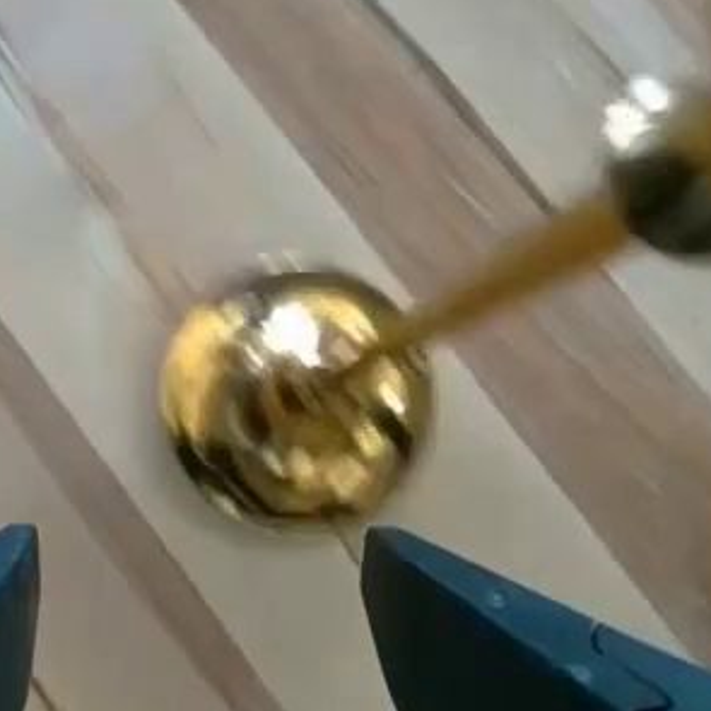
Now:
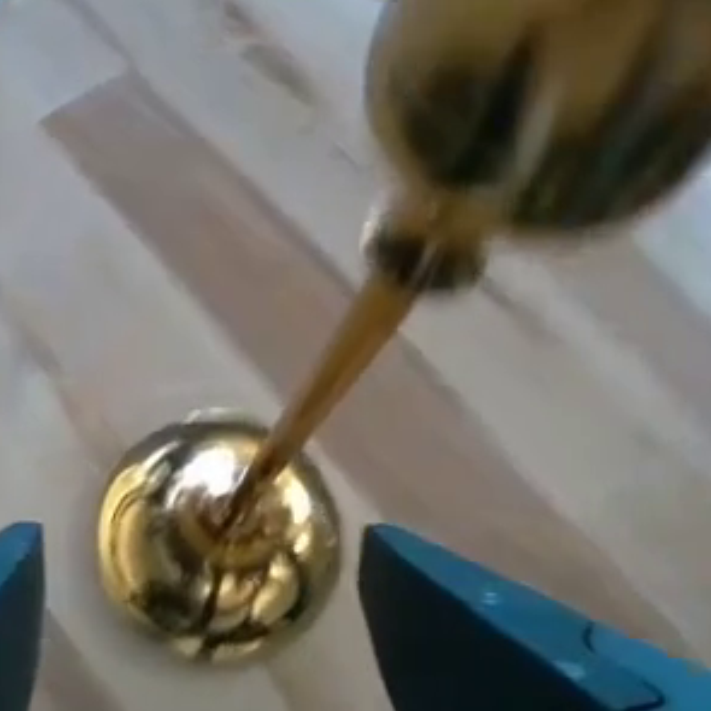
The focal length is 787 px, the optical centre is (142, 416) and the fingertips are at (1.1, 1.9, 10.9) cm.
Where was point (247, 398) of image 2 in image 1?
[338, 245]
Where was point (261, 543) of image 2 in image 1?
[346, 419]
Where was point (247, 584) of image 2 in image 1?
[323, 461]
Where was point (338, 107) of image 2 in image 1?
out of view
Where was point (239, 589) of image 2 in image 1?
[314, 465]
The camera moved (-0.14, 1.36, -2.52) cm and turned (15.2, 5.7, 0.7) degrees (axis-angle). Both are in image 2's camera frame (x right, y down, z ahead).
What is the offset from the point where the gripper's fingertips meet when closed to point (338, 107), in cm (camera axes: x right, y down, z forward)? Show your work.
Match in image 1: out of view, so can't triangulate
Estimated depth: about 27.5 cm
Right of the camera = (x - centre x) * depth / focal length = (338 - 142) * 27.5 / 787 = 6.8 cm
Down from the camera = (y - centre y) * depth / focal length = (107 - 416) * 27.5 / 787 = -10.8 cm
From the fingertips = (right, down, depth) - fingertips = (6.8, -10.8, 27.5) - (1.1, 1.9, 10.9) = (5.7, -12.7, 16.6) cm
Between the fingers? no
